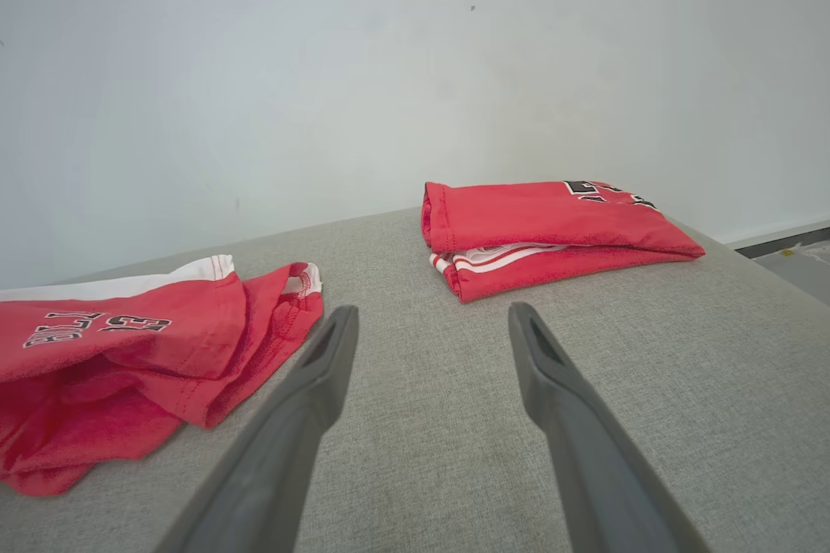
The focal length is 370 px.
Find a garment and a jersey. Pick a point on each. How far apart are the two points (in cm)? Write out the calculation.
Garment: pixel (109, 361), depth: about 19.0 cm
Jersey: pixel (546, 230), depth: about 28.4 cm
Difference across the image: about 26.7 cm
Depth difference = 28.4 - 19.0 = 9.4 cm
Total distance = sqrt(difference across the image^2 + depth difference^2) = sqrt(26.7^2 + 9.4^2) = 28.3 cm
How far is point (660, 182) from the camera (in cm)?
68.5
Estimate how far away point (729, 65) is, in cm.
59.8
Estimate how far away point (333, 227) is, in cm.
41.2
